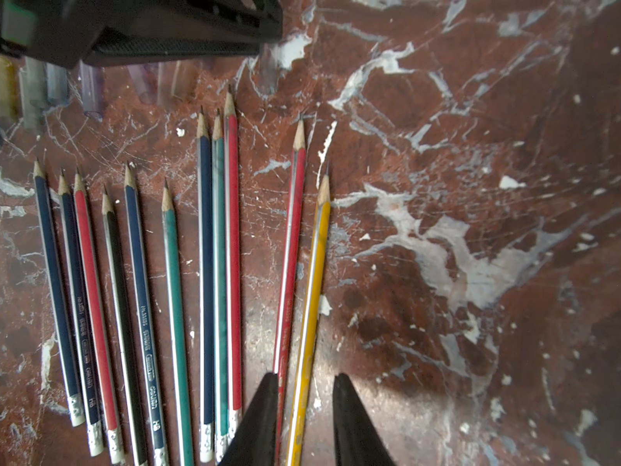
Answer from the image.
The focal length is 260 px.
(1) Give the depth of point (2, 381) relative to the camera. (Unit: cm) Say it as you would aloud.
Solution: twenty-one centimetres
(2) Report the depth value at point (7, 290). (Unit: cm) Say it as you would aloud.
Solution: twenty-one centimetres
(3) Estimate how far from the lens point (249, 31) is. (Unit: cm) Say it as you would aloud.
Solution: eleven centimetres
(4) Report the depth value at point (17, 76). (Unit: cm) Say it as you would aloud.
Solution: twenty-one centimetres
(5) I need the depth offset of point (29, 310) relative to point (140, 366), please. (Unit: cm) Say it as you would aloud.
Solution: three centimetres
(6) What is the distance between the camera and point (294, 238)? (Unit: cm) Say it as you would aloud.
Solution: thirteen centimetres
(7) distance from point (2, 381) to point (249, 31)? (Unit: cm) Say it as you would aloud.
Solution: thirty-two centimetres
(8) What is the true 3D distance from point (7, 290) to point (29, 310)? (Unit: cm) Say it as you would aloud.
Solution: three centimetres
